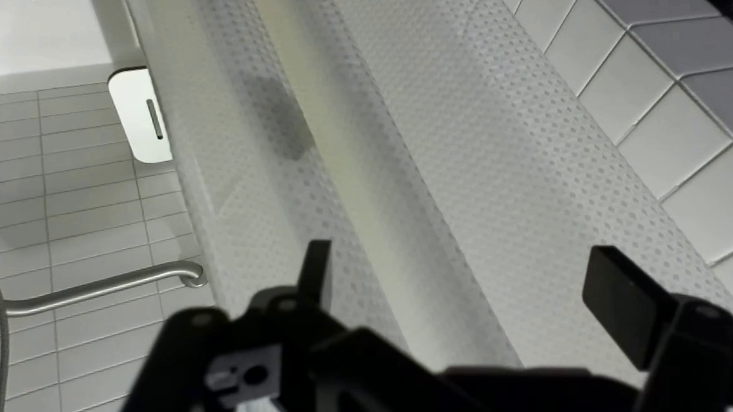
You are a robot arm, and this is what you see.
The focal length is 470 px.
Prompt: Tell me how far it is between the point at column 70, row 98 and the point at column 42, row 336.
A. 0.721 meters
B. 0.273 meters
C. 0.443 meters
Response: A

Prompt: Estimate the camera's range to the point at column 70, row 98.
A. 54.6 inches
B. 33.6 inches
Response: A

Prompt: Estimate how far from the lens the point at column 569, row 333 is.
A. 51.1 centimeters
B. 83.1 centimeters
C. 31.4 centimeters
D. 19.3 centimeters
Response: C

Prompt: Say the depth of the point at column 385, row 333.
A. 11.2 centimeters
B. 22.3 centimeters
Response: B

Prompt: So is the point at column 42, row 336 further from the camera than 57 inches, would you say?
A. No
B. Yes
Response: A

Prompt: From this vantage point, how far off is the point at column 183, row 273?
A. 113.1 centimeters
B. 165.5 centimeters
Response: A

